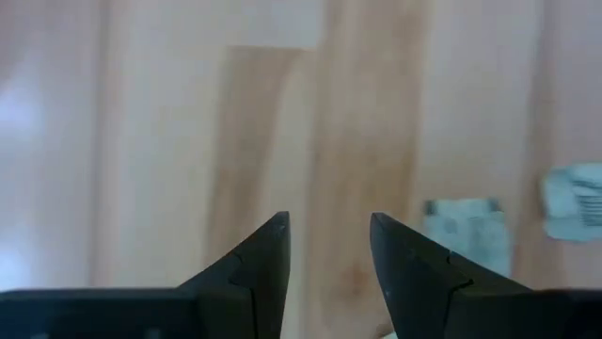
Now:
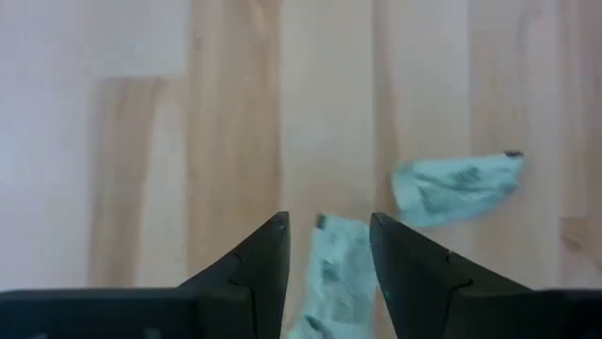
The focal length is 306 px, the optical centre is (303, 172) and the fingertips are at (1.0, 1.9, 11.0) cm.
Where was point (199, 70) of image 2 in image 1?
[334, 44]
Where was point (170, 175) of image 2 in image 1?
[293, 154]
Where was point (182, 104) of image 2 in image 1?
[312, 80]
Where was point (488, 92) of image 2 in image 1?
out of view
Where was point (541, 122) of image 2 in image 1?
out of view
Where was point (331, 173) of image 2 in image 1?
[471, 167]
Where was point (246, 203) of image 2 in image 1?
[372, 190]
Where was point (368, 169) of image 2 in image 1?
[514, 169]
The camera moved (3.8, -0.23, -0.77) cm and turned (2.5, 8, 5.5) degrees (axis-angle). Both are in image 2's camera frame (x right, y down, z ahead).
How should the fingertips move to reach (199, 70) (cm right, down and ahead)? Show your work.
Same point in image 1: (334, 44)
Lens distortion: small
Without the rotation = (334, 44) rotated by (-2.5, -8, -5.5) degrees = (280, 59)
Parallax in x = 280 - 199 = 81 px
Pixels from centre = 280 - 303 = -23 px
Depth = (focal length × move right - pixels from centre × move ahead) / parallax = (306 × 3.8 - (-23) × (-0.77)) / 81 = (1162.8 - 17.71) / 81 = 1145.09 / 81 = 14.1 cm
Right of the camera = (x - centre x) × depth / focal length = (199 - 303) × 14.1 / 306 = -4.8 cm
Down from the camera = (y - centre y) × depth / focal length = (70 - 172) × 14.1 / 306 = -4.7 cm
From the fingertips = (right, down, depth) - fingertips = (-4.8, -4.7, 14.1) - (1.0, 1.9, 11.0) = (-5.8, -6.6, 3.1) cm
Between the fingers? no
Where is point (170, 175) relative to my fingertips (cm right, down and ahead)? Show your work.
Same point in image 1: (293, 154)
Lens distortion: small
Without the rotation = (293, 154) rotated by (-2.5, -8, -5.5) degrees = (249, 170)
Parallax in x = 249 - 170 = 79 px
Pixels from centre = 249 - 303 = -54 px
Depth = (focal length × move right - pixels from centre × move ahead) / parallax = (306 × 3.8 - (-54) × (-0.77)) / 79 = (1162.8 - 41.58) / 79 = 1121.22 / 79 = 14.2 cm
Right of the camera = (x - centre x) × depth / focal length = (170 - 303) × 14.2 / 306 = -6.2 cm
Down from the camera = (y - centre y) × depth / focal length = (175 - 172) × 14.2 / 306 = 0.1 cm
From the fingertips = (right, down, depth) - fingertips = (-6.2, 0.1, 14.2) - (1.0, 1.9, 11.0) = (-7.2, -1.8, 3.2) cm
Between the fingers? no
